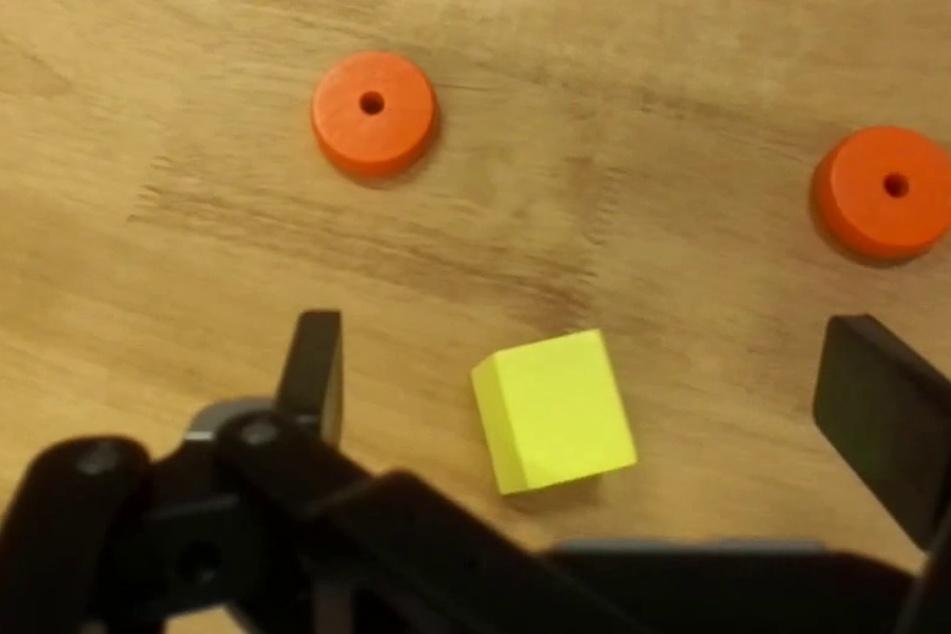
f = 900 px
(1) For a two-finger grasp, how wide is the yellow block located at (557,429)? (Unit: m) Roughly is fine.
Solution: approx. 0.04m
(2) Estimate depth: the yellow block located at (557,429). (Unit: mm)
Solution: approx. 216mm
